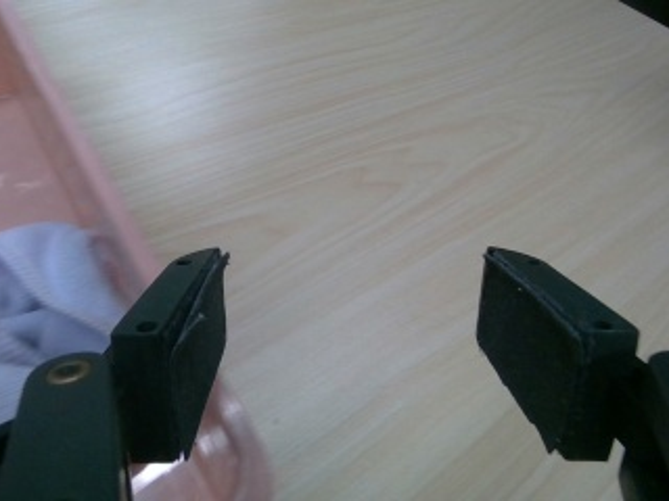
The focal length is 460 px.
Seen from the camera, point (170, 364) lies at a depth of 6.7 cm.
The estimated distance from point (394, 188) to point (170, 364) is 22.7 cm.
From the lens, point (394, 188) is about 27.9 cm away.
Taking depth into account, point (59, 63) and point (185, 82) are 8.3 cm apart.
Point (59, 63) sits 29.0 cm from the camera.
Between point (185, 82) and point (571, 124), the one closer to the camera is point (185, 82).
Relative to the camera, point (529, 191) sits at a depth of 30.1 cm.
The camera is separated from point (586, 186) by 31.5 cm.
